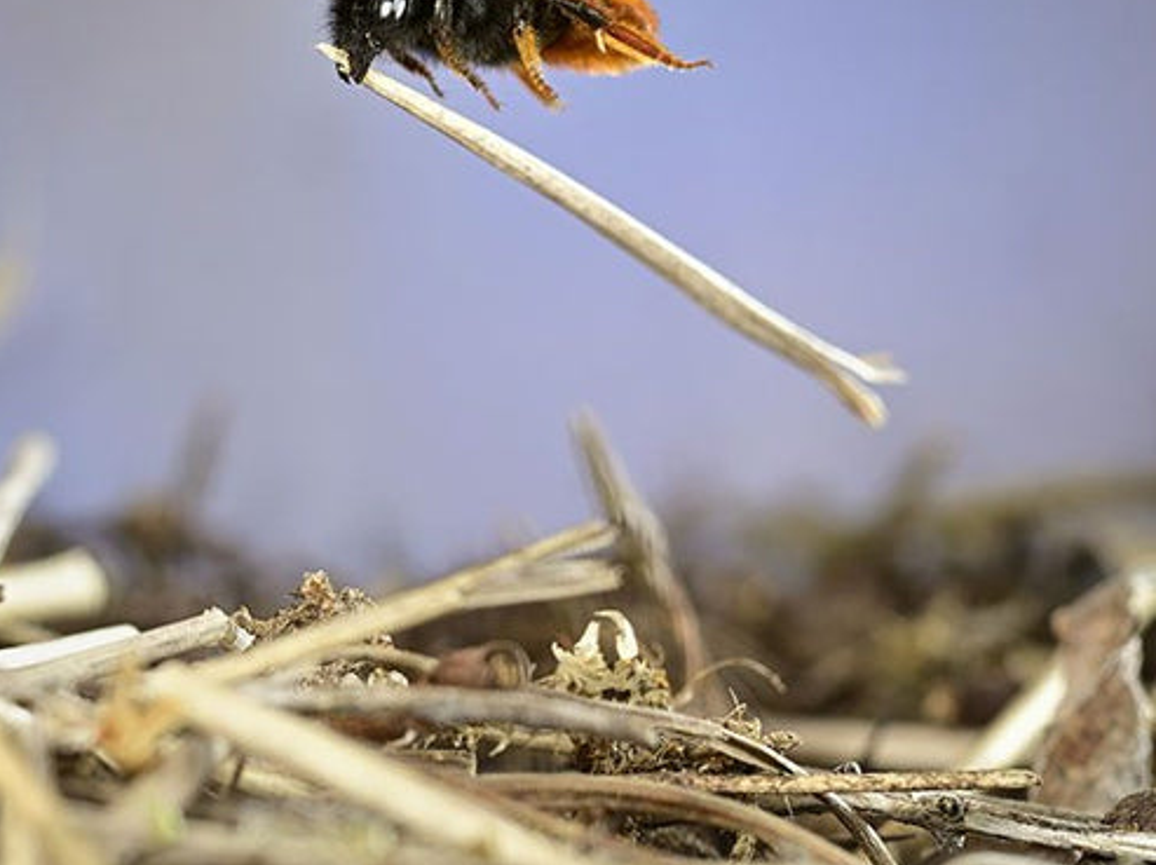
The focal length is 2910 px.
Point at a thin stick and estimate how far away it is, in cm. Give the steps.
Position in the image: (655, 251)
Endpoints: (322, 45), (885, 411)
Size in the image = √((885 - 322)² + (411 - 45)²) = 672 px
True size ≈ 1.8 cm
Distance from the camera = focal length × true size / size in the image = 2910 × 1.8 / 672 = 7.8 cm
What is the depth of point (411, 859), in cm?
6.7
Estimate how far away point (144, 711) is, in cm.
6.9
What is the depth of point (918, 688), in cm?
12.2
